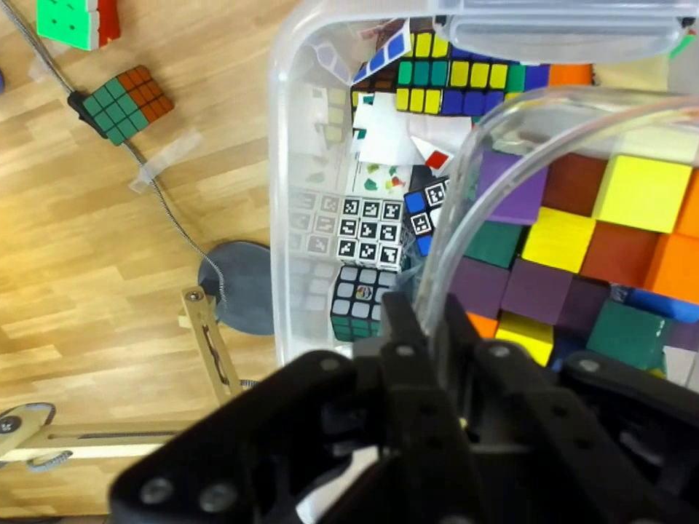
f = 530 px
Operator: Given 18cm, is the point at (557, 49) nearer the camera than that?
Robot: Nope.
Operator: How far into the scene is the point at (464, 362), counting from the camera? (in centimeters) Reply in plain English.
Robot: Looking through the camera, the point at (464, 362) is about 13.7cm away.
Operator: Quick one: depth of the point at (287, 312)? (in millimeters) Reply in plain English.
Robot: From where the picture was taken, the point at (287, 312) is about 360mm away.
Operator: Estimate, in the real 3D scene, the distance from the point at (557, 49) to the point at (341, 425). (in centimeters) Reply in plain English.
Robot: Taking depth into account, the point at (557, 49) and the point at (341, 425) are 22.2cm apart.
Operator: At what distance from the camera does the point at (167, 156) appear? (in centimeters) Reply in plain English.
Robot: The point at (167, 156) sits 65.1cm from the camera.
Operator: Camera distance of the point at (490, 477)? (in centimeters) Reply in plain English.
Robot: The distance from the camera to the point at (490, 477) is 8.9cm.
